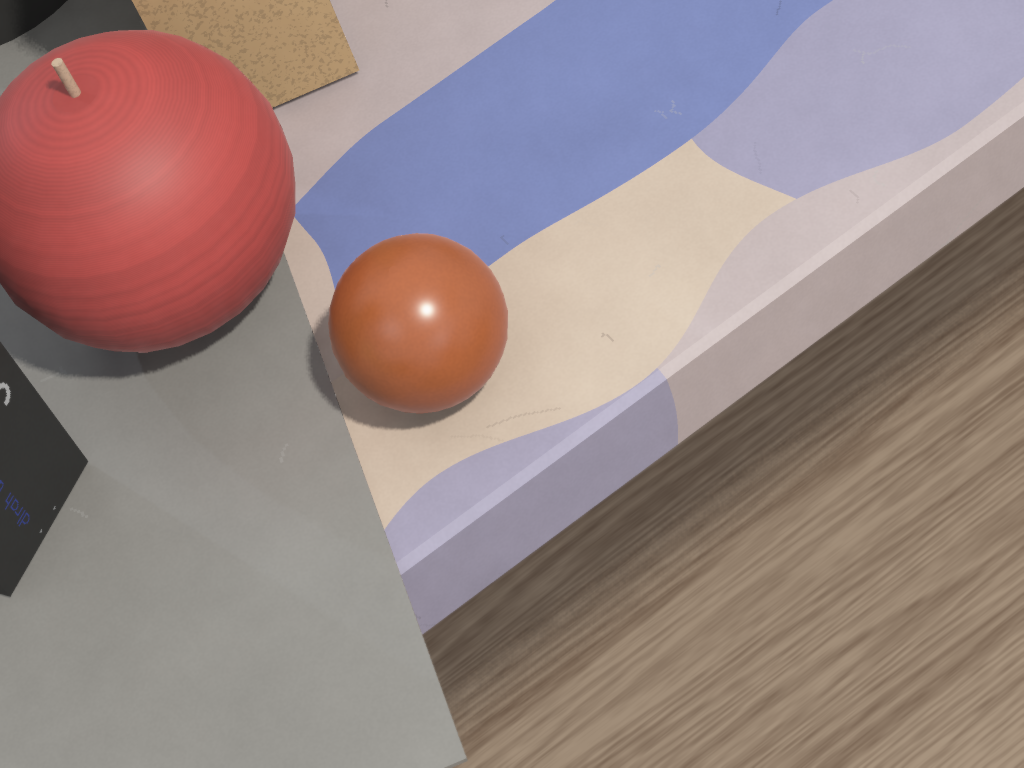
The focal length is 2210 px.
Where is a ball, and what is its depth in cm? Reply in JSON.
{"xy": [418, 323], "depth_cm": 47.1}
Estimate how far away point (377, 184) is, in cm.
54.4
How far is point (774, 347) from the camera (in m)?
0.511
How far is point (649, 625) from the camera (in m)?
1.205
